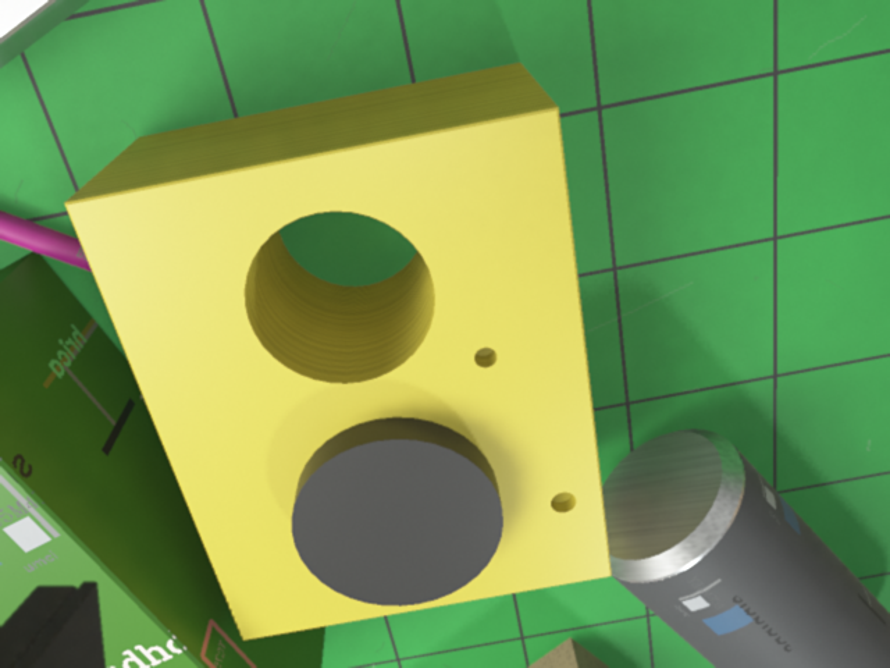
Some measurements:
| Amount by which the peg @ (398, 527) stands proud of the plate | 0.4 inches |
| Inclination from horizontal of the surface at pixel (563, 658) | 90° |
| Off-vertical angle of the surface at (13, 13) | 90° |
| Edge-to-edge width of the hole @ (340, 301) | 1.6 inches |
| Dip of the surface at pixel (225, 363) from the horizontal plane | 0° |
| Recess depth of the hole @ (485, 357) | 0.2 inches |
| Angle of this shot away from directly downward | 27° |
